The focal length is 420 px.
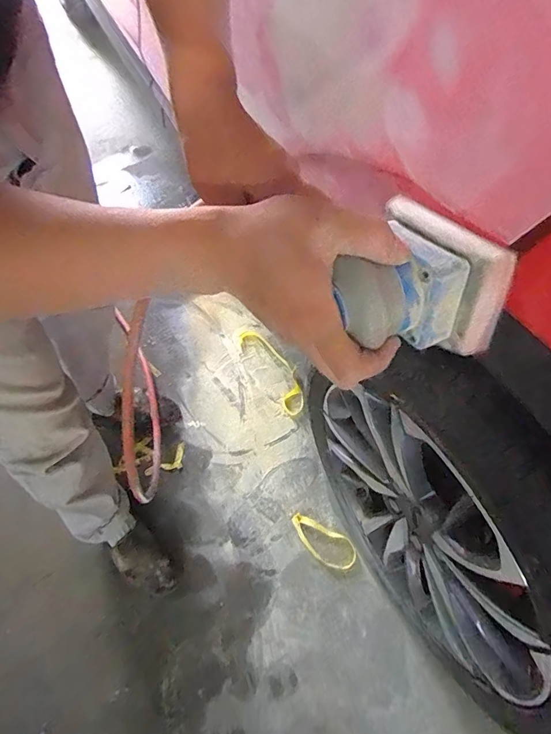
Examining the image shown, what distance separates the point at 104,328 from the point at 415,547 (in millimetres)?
902

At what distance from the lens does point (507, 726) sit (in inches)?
23.33

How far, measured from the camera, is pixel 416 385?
17.75 inches

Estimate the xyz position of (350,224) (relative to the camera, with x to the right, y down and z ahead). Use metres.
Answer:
(0.040, -0.077, 0.230)

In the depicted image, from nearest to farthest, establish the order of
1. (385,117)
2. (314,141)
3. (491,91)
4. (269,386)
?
(491,91)
(385,117)
(314,141)
(269,386)

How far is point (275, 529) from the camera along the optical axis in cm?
97.5

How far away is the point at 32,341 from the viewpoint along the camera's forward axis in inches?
21.49

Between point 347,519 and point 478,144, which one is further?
point 347,519

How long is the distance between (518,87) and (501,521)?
1.219 feet

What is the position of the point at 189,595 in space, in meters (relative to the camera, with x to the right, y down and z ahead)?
(-0.185, 0.493, 0.917)

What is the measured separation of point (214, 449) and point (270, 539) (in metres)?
0.251

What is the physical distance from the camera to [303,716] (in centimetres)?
82.4

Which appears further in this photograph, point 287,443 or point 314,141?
point 287,443

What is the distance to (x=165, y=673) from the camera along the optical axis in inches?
34.37

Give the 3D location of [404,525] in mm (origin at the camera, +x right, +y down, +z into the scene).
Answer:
(221, 272, 727)

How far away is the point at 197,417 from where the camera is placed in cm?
109.2

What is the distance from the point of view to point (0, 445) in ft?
1.979

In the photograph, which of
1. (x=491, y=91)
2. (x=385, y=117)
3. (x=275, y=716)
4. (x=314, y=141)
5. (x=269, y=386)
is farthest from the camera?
(x=269, y=386)

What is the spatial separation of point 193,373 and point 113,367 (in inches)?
8.02

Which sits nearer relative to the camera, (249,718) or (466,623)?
(466,623)

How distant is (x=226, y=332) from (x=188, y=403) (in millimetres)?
230

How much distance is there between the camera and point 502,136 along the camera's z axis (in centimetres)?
22.3

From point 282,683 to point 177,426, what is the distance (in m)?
0.594
